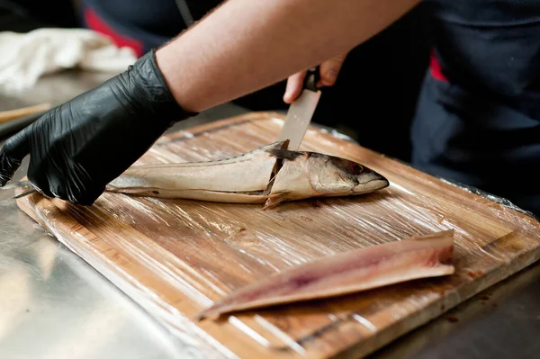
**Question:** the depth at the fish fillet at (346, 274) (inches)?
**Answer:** That's 32.2 in.

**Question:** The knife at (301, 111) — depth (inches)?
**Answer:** Depth: 42.0 in.

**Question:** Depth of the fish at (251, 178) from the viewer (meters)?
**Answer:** Roughly 0.976 m.

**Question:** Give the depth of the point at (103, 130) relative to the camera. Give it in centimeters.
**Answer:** Roughly 89.4 cm.

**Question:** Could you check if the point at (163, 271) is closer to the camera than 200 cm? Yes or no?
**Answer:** yes

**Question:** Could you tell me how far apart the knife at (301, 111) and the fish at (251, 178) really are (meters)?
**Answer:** That's roughly 0.139 m.

